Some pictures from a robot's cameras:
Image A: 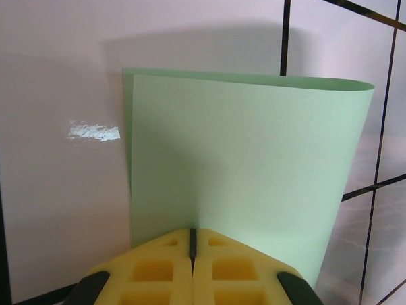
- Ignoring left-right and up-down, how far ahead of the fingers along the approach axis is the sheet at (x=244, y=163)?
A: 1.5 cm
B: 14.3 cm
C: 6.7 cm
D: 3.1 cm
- A
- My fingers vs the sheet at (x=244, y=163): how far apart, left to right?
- 1.9 cm right
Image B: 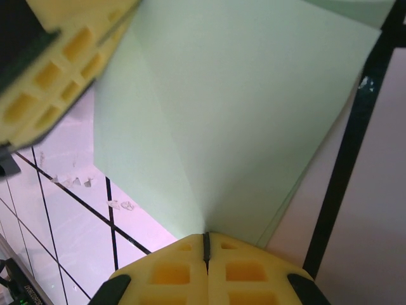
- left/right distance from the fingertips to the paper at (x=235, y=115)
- 0.7 cm right
